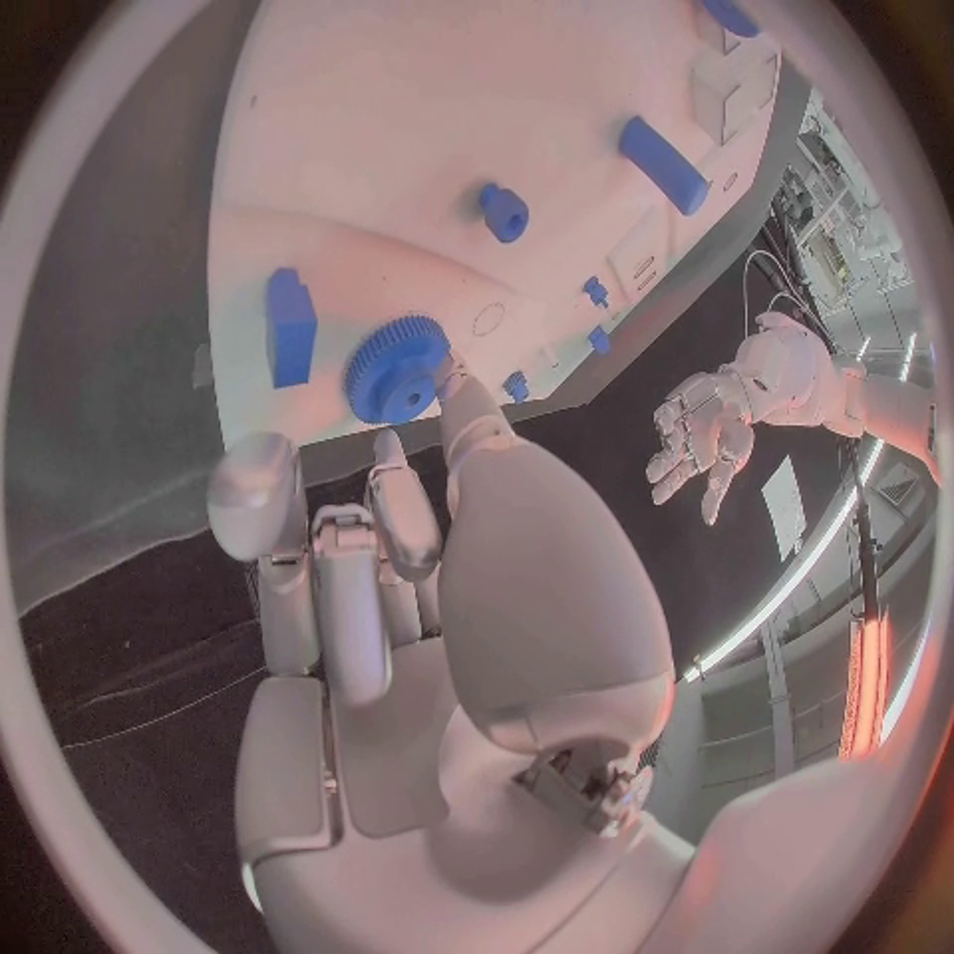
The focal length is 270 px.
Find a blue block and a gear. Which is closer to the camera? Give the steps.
Blue block: at (291, 324), depth ≈ 5.8 cm
Gear: at (396, 366), depth ≈ 11.6 cm
Comparison: 5.8 < 11.6
Closer: blue block
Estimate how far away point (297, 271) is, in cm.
6.6
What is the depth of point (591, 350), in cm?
33.1
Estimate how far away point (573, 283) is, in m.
0.169
